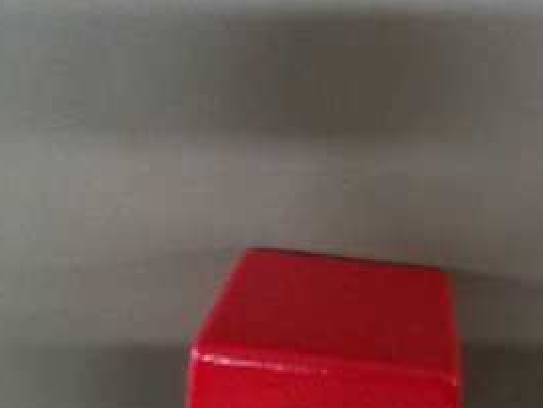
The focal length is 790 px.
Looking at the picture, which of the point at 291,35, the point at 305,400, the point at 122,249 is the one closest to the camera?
the point at 305,400

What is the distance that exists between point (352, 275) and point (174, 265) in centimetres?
4.4

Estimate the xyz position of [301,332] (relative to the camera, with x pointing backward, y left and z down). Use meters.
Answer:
(-0.154, -0.006, 0.025)

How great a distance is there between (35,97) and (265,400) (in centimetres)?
8.7

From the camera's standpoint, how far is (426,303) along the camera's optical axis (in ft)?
0.55

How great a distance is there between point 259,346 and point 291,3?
7.2 cm

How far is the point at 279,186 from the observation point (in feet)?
0.60

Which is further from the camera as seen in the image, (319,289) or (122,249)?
(122,249)

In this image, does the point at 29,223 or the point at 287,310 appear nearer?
the point at 287,310

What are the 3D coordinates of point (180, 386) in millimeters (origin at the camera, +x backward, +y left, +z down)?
(-204, 22, 45)

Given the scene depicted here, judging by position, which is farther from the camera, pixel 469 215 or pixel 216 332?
pixel 469 215

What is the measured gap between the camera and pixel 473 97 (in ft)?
0.55

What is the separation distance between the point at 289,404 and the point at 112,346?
0.231 feet

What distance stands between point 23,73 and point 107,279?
0.05 m

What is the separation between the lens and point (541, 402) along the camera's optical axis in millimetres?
190

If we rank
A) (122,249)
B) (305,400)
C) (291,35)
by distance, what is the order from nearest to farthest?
1. (305,400)
2. (291,35)
3. (122,249)

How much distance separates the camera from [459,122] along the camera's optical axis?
17.1 centimetres

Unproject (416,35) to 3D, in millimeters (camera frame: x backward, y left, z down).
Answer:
(-166, -32, -37)

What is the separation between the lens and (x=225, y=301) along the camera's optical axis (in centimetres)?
16.4

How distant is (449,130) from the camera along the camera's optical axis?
172mm

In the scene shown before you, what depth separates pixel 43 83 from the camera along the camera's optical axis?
182mm

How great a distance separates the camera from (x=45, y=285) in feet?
0.65
